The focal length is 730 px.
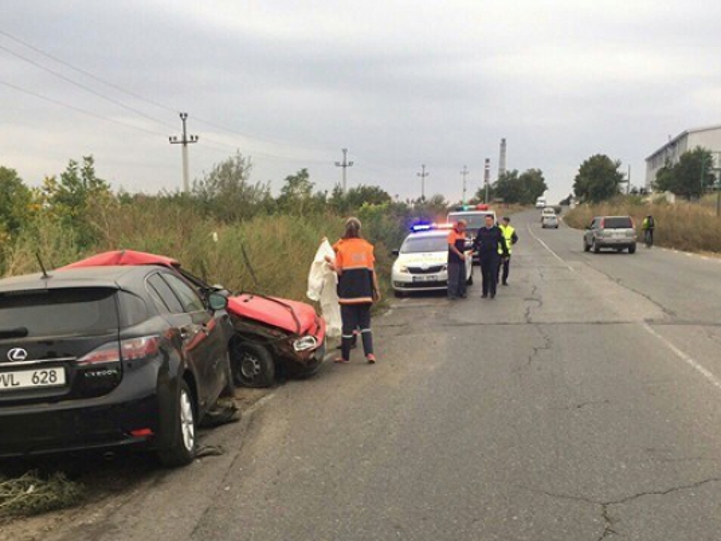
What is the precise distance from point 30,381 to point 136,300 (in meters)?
0.92

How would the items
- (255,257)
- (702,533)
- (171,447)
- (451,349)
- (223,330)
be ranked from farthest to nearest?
(255,257)
(451,349)
(223,330)
(171,447)
(702,533)

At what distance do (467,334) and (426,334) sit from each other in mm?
647

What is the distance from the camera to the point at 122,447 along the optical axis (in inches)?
190

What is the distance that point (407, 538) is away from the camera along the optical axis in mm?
3964

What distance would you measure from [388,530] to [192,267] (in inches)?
322

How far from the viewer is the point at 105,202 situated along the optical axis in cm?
1540

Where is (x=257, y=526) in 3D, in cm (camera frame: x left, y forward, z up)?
(60, 421, -149)

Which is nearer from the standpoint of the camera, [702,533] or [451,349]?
[702,533]

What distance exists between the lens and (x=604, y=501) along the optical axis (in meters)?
4.41

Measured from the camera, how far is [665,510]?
4.26 metres

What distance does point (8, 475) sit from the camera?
507 centimetres

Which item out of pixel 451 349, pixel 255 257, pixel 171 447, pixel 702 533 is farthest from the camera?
pixel 255 257

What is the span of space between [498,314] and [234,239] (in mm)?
4990

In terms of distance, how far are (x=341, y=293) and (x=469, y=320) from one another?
4269mm

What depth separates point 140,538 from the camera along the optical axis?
411 cm

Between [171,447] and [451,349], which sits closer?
[171,447]

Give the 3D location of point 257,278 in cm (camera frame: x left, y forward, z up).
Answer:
(174, 1225, -14)

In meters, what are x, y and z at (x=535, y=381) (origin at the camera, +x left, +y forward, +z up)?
(-1.83, 7.63, -1.17)

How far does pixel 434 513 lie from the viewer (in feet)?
14.0

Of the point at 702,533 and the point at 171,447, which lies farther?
the point at 171,447

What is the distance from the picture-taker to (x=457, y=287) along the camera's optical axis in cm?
1621

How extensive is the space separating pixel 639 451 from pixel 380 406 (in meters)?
2.42
